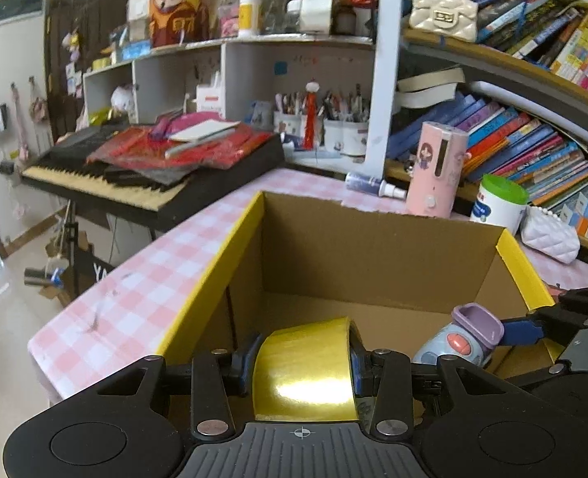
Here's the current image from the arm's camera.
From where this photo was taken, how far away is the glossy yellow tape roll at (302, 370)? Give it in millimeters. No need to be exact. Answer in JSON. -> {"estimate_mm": 105}
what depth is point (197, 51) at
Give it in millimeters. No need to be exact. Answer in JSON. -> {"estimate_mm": 906}
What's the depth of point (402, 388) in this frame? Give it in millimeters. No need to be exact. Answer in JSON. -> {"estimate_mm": 73}
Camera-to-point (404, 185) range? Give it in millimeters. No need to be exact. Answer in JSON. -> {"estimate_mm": 596}
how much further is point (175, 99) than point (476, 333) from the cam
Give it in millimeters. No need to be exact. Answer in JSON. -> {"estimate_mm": 852}
